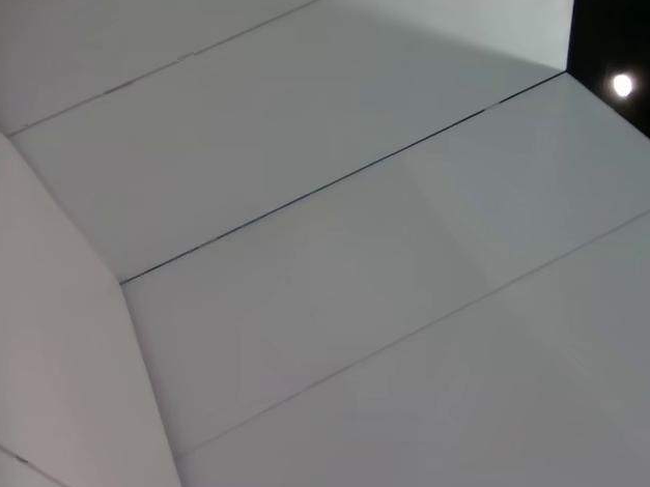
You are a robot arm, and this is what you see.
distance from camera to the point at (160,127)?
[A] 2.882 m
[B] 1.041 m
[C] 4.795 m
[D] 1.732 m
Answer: B
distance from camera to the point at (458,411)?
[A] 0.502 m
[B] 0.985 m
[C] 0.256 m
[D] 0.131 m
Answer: B
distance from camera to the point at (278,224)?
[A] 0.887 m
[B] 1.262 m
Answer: B
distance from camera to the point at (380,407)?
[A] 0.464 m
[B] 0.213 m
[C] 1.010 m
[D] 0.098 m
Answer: C
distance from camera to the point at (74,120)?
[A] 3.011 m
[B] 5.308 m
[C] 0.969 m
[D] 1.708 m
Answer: C
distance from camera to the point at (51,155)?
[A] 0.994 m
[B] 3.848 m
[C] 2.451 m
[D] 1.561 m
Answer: A
